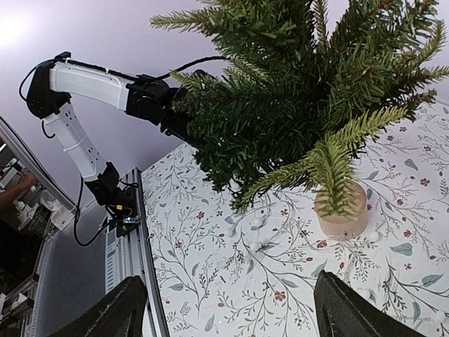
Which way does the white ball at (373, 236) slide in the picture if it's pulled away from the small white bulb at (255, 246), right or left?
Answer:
right
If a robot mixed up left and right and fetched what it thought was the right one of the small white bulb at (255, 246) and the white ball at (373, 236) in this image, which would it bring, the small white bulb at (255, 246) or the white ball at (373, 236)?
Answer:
the small white bulb
